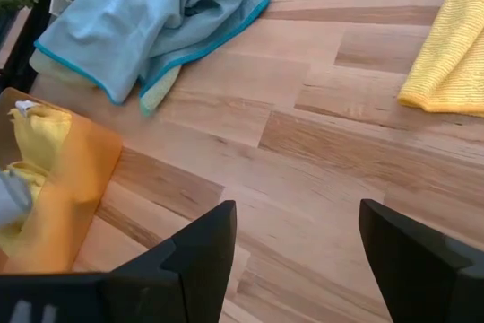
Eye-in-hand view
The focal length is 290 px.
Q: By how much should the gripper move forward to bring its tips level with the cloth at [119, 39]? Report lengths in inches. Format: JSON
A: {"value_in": 11.0}
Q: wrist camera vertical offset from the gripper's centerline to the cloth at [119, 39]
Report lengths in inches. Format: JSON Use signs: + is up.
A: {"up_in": 2.8}
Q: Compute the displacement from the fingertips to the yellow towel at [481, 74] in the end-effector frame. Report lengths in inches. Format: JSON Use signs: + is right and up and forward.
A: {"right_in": 5.4, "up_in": 1.7, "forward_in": 4.6}
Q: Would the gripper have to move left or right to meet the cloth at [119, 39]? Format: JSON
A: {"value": "left"}
